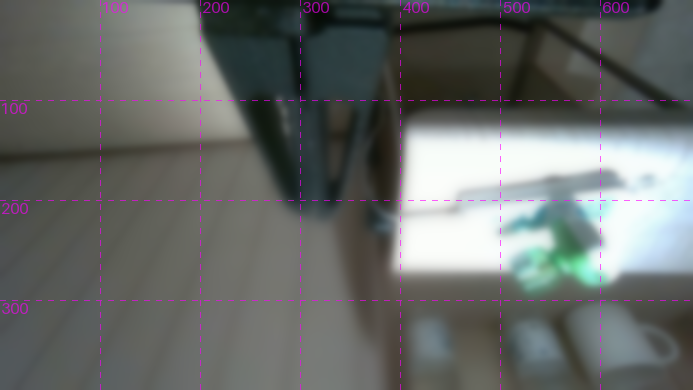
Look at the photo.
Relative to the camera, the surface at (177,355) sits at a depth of 26.3 inches.
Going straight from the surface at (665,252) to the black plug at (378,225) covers 15.3 inches.
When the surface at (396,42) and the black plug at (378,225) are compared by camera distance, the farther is the surface at (396,42).
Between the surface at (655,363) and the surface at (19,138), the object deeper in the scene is the surface at (19,138).
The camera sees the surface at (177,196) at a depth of 41.3 inches.
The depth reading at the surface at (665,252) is 18.5 inches.
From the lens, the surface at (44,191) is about 44.3 inches away.
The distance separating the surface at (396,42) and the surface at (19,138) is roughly 55.2 inches.
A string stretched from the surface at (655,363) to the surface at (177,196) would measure 43.8 inches.
